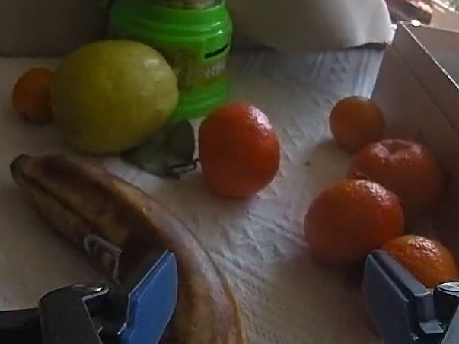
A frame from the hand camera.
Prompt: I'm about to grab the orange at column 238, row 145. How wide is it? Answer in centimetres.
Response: 3.9

